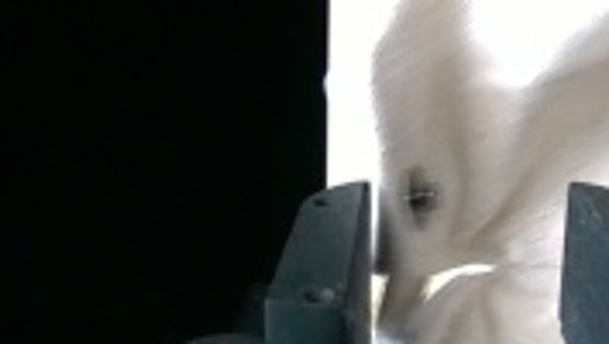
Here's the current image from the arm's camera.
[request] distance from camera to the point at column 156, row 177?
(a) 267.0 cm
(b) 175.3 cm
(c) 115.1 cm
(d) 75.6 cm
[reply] c
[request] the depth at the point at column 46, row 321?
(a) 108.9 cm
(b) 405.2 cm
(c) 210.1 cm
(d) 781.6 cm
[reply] a
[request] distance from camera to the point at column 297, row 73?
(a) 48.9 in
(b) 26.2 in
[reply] a
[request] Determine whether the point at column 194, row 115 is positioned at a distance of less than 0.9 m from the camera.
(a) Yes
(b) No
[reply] b
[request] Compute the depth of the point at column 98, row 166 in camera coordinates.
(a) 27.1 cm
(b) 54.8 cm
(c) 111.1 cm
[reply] c
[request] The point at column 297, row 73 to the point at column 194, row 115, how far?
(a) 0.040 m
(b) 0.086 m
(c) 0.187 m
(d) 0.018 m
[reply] c
